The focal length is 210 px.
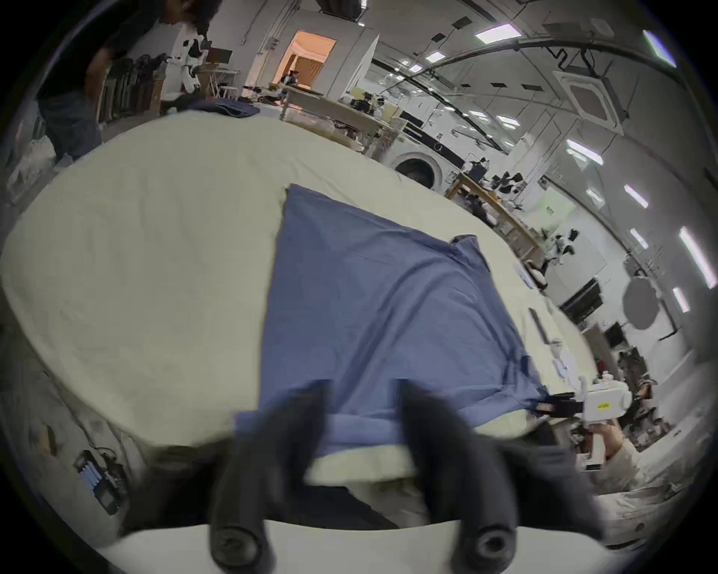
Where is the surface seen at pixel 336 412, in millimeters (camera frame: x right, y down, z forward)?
(-23, 126, 193)

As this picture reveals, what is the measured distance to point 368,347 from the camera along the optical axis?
10.10 inches

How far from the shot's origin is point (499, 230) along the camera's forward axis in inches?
161.53

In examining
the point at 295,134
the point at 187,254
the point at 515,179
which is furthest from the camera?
the point at 515,179

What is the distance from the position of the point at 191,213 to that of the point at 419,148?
156.8 centimetres

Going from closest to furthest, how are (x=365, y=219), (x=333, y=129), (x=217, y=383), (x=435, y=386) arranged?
1. (x=217, y=383)
2. (x=435, y=386)
3. (x=365, y=219)
4. (x=333, y=129)

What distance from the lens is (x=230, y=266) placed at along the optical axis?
225 millimetres

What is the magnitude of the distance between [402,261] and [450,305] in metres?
0.135

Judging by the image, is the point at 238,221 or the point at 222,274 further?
the point at 238,221

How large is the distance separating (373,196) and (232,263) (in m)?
0.470

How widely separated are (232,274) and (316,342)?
0.418 ft

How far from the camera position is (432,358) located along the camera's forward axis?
297mm

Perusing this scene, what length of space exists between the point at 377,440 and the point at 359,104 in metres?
3.066

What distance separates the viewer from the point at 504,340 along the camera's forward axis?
453 millimetres

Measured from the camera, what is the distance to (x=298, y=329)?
226 millimetres

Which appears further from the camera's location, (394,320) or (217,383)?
(394,320)

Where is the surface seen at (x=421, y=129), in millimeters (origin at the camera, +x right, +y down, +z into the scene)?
(443, -1138, 1211)

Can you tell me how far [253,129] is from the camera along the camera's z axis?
1.753 feet

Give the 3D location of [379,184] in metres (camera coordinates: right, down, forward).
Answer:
(0.069, -0.362, 0.688)

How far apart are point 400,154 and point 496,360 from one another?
4.942 ft

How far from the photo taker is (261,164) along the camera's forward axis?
40.4cm

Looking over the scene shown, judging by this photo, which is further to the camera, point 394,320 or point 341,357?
point 394,320

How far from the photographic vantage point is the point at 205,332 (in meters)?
0.170
